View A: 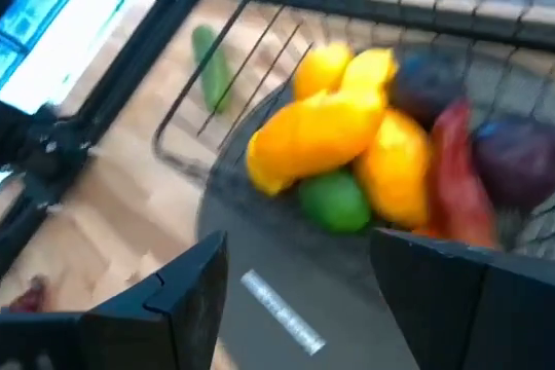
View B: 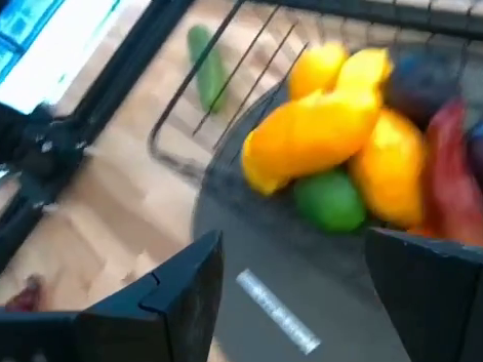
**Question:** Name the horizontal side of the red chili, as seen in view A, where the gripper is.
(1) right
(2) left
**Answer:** 2

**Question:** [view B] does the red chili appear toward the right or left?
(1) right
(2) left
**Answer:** 1

